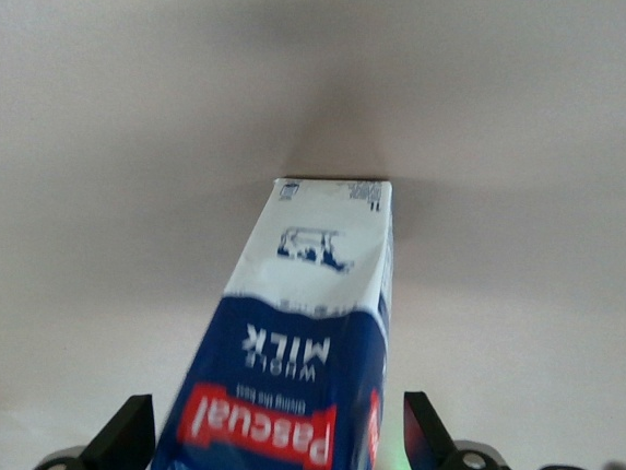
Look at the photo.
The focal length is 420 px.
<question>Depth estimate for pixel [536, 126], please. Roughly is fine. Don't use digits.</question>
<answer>twenty-three centimetres</answer>
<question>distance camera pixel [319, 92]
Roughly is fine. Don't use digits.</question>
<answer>twenty-four centimetres</answer>
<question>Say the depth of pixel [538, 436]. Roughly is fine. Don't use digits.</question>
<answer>thirty-nine centimetres</answer>
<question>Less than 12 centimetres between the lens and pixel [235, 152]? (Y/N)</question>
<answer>N</answer>
